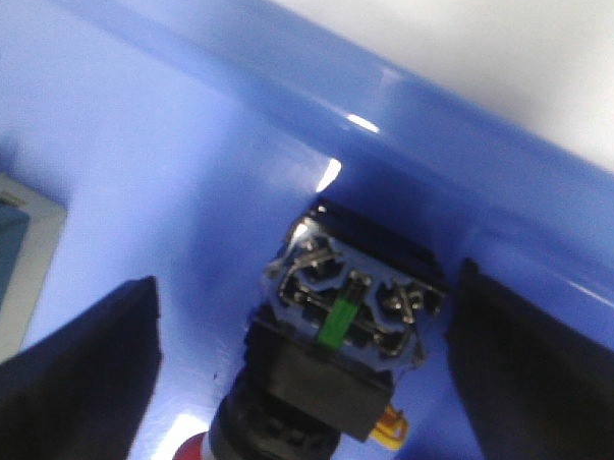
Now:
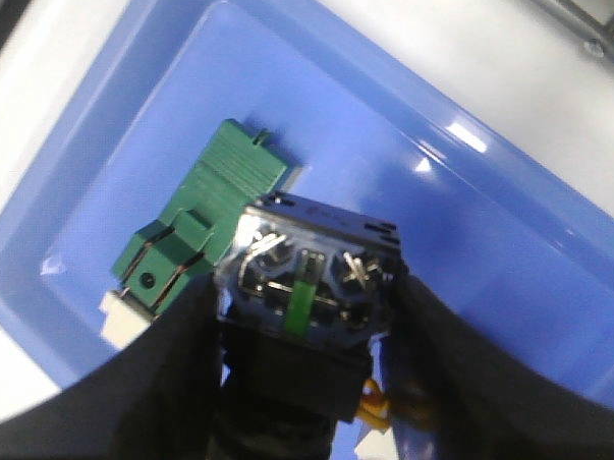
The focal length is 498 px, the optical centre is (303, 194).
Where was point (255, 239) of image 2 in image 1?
moved
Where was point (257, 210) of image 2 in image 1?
moved
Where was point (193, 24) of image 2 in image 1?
out of view
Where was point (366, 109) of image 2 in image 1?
[152, 70]
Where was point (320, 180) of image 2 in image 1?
[106, 225]
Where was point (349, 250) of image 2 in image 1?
moved
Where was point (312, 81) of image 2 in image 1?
[38, 35]
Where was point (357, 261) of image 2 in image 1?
moved
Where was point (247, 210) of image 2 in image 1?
moved
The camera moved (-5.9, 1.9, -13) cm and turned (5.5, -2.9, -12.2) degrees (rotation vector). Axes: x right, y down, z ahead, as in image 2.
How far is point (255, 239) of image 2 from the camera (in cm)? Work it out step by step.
In image 1: it moved, so can't triangulate
Depth ≈ 10.9 cm
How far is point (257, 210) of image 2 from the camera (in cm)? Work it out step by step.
In image 1: it moved, so can't triangulate
Depth ≈ 11.2 cm
